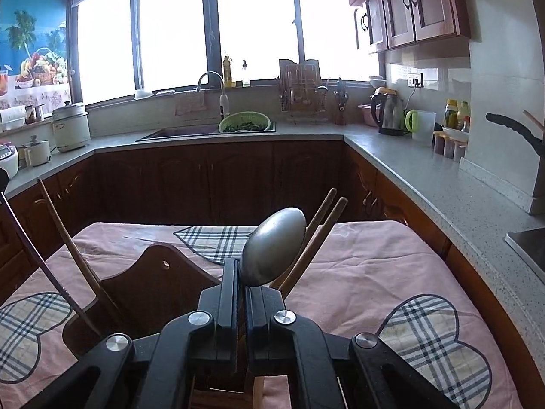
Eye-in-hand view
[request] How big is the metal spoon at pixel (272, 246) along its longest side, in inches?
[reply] 1.4 inches end to end.
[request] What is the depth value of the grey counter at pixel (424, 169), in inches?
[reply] 26.8 inches.
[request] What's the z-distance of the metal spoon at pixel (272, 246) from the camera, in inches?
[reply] It's about 3.8 inches away.
